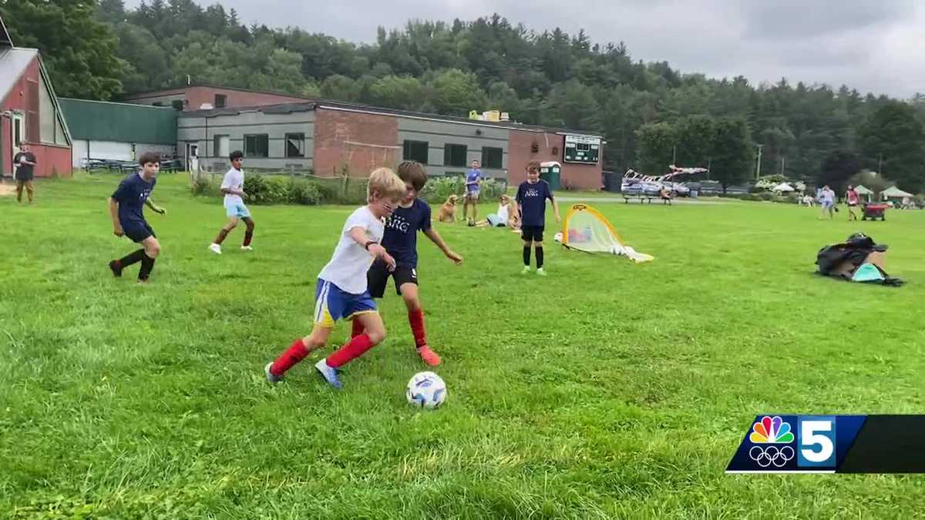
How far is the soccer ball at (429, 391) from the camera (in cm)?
476.6
